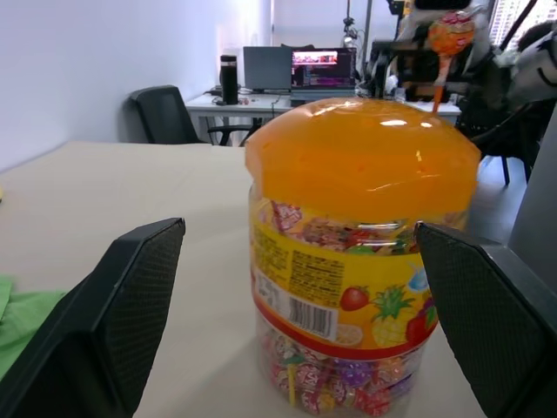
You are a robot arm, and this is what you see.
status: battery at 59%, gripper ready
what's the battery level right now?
it's at 59%

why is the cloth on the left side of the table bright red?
it's not red, it's green

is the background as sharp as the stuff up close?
no, the background looks a bit softer and blurrier than the things up close.

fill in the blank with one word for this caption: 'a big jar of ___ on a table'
lollipops

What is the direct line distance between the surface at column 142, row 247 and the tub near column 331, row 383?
18.3 centimetres.

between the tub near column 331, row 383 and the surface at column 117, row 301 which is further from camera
The tub near column 331, row 383.

